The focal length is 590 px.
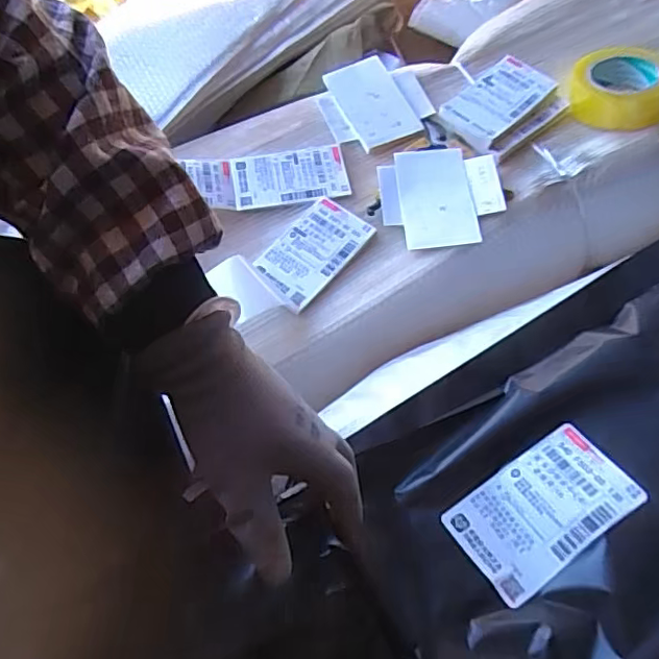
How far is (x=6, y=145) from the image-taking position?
251mm

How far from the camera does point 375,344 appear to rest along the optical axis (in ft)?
1.943

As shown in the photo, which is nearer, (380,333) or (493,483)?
(493,483)

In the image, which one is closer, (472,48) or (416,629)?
(416,629)

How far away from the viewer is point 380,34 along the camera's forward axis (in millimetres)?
904

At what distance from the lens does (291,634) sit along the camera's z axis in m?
0.374

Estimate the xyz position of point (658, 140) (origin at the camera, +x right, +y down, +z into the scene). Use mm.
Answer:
(375, -218, 654)

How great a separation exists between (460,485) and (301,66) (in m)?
0.624

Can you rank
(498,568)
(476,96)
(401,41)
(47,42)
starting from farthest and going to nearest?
1. (401,41)
2. (476,96)
3. (498,568)
4. (47,42)

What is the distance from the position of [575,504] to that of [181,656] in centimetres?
28.1

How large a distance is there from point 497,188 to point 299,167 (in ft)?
0.736

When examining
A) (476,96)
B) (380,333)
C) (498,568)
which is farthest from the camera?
(476,96)

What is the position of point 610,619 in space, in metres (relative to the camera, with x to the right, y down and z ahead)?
(0.180, 0.183, 0.393)

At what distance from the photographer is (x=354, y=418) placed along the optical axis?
0.516m

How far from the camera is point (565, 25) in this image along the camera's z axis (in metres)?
0.767

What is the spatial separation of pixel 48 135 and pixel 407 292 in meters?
0.400

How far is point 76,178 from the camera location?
256 mm

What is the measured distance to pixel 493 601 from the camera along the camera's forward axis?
16.19 inches

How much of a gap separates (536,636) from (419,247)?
1.169 feet

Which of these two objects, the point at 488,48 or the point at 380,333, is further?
the point at 488,48

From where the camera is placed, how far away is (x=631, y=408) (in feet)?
1.543

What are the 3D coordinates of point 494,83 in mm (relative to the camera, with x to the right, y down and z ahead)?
(203, -303, 699)

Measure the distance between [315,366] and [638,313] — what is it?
11.78 inches
